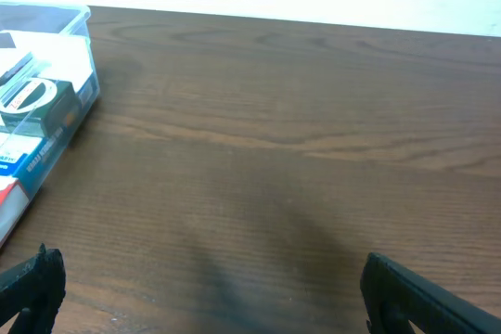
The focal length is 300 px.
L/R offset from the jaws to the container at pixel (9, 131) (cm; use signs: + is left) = 19
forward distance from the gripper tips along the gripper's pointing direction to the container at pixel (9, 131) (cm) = 19
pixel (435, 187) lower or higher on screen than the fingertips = higher
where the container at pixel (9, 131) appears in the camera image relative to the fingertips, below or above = above
